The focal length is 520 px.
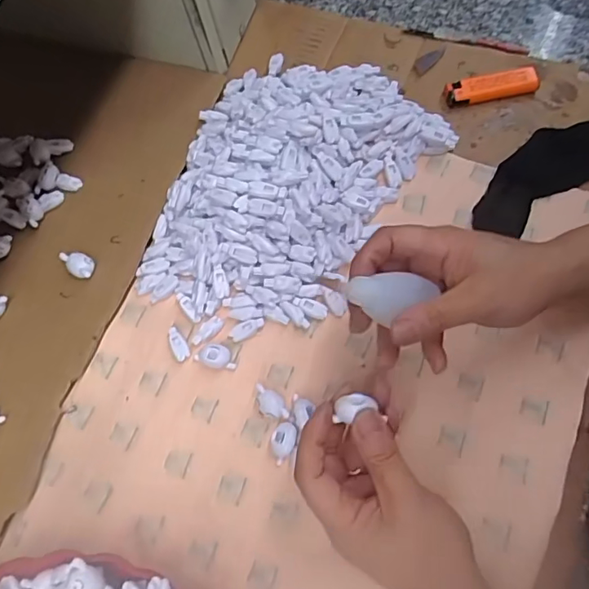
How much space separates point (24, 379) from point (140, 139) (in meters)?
0.231

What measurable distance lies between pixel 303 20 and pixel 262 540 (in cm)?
47.8

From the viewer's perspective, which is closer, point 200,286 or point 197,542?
point 197,542

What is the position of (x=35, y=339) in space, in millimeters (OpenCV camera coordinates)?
(-205, 36, 414)

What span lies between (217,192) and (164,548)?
262 mm

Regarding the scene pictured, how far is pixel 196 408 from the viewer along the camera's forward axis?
15.71 inches

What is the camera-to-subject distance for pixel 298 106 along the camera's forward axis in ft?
1.484

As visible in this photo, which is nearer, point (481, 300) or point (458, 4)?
point (481, 300)

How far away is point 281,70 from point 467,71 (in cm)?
17.4

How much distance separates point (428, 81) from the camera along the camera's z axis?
487 mm

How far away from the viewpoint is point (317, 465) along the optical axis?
0.938 ft

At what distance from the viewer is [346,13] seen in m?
0.534

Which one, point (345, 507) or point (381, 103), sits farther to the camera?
point (381, 103)

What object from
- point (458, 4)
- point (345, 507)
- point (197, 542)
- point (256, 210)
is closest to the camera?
point (345, 507)

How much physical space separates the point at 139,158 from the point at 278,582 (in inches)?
14.21

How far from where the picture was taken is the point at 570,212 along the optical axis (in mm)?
422

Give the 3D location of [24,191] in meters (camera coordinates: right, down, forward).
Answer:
(-0.238, -0.091, 0.461)

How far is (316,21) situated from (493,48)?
0.174m

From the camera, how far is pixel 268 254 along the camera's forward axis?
0.410m

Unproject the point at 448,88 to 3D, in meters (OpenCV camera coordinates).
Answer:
(0.137, -0.184, 0.467)

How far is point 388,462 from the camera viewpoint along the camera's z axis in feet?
0.925

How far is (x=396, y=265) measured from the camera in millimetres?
316

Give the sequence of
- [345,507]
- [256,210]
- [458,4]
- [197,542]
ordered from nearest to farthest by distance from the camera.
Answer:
[345,507] → [197,542] → [256,210] → [458,4]
